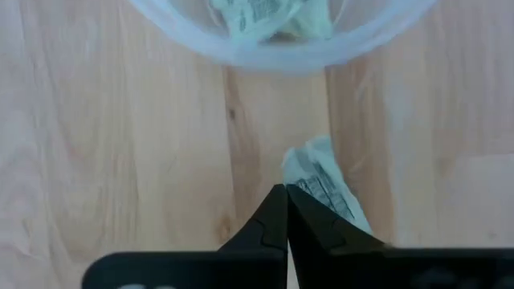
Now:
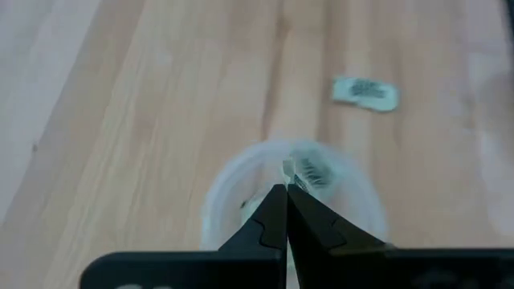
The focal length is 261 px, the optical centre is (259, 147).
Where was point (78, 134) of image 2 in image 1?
out of view
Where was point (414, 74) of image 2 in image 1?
out of view
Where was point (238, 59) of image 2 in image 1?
out of view
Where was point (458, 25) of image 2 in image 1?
out of view
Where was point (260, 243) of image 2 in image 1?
on the gripper
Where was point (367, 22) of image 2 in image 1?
out of view
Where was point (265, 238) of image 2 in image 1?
on the gripper
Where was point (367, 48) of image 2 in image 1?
out of view
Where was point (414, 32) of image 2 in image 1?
out of view
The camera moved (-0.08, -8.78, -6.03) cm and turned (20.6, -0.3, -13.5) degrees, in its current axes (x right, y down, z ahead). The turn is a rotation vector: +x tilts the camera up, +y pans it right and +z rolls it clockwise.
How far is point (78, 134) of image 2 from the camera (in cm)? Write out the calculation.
In image 1: out of view, so can't triangulate
Depth by eye ~ 22.1 cm
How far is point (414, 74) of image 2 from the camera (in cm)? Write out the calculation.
In image 1: out of view, so can't triangulate
Depth by eye ~ 23.9 cm
